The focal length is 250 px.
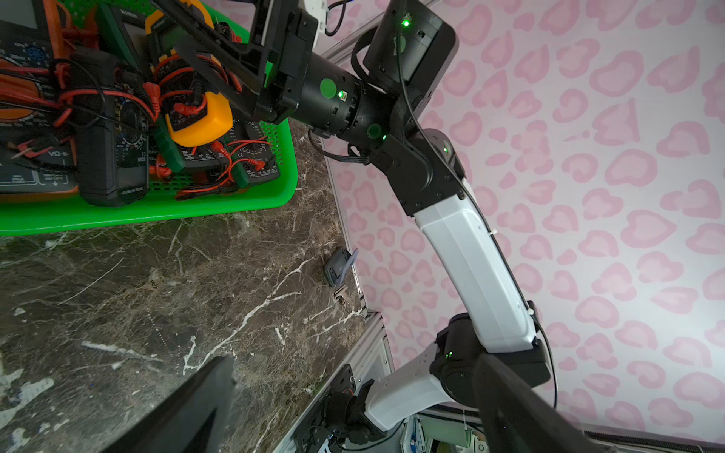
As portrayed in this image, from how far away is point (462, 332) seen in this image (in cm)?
34.1

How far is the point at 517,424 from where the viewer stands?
7.4 cm

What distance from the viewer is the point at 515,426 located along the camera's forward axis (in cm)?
7.6

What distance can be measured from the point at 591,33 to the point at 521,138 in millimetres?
203

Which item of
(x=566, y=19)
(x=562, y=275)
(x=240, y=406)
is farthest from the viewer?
(x=562, y=275)

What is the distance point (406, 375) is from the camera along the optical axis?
1.351 ft

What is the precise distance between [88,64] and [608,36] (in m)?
0.783

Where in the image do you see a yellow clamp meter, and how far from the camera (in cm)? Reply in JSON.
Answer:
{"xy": [200, 121], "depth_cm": 26.1}

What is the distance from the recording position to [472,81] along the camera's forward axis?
59.8 cm

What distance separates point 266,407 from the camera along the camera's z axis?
1.433 feet

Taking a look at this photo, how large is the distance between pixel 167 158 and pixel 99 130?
0.256ft

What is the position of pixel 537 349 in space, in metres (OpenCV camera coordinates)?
(0.192, 0.120, 0.264)

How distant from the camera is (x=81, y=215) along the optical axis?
0.215m

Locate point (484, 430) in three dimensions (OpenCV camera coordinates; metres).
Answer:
(0.047, 0.070, 0.092)

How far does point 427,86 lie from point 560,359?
2.417 feet

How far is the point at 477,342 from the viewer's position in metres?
0.317

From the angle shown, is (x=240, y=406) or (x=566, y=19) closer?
(x=240, y=406)

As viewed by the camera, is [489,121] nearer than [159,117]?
No
